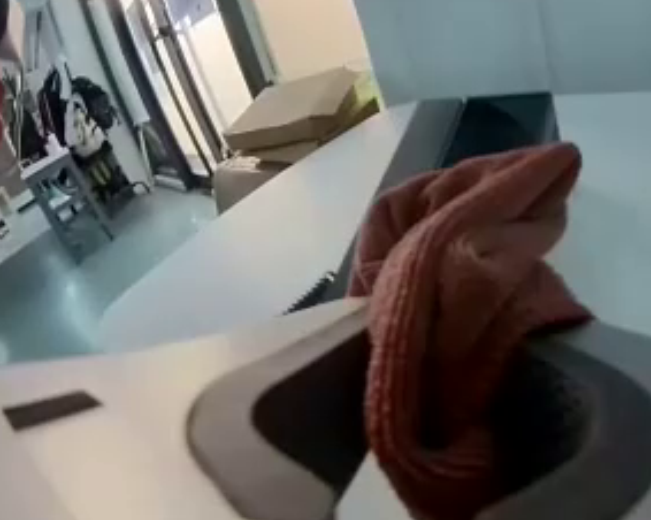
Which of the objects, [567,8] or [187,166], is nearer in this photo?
[567,8]

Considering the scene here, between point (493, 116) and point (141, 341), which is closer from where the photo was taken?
point (493, 116)

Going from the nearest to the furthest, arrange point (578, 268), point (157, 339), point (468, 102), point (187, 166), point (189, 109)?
point (578, 268) < point (468, 102) < point (157, 339) < point (189, 109) < point (187, 166)

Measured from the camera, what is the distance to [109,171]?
9.894ft

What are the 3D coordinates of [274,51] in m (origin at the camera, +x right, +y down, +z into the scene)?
(-0.254, -0.836, 1.293)

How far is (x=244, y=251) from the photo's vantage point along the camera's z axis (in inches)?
16.02

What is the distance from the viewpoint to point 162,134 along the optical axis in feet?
8.313

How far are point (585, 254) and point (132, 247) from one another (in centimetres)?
274.1

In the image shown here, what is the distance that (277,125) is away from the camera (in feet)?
2.113

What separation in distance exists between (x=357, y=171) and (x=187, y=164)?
258.4 cm

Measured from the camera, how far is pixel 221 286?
14.65 inches

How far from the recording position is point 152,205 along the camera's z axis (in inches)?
115.74

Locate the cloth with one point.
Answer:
(463, 231)

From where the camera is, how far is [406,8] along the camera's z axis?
0.517m

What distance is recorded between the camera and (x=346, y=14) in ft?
3.085

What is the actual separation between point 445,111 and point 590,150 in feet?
0.591

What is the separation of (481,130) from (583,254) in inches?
4.67

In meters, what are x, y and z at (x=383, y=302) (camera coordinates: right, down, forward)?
(0.014, 0.011, 0.091)
